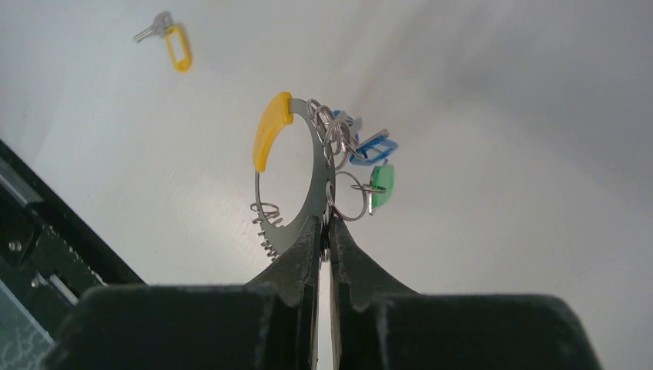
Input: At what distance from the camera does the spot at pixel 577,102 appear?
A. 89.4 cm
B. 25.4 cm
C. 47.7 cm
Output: B.
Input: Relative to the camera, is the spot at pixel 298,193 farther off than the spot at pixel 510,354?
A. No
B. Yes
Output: B.
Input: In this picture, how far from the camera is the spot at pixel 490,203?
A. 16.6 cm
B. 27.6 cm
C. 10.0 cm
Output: B.
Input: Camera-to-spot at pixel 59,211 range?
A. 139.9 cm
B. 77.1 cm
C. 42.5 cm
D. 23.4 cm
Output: C.
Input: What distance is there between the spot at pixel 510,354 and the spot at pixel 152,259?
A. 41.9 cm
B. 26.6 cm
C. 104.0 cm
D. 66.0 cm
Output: A.
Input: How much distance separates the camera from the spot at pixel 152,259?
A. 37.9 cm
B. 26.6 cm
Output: A.
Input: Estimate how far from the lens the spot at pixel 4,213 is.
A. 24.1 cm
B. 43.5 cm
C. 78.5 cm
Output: B.
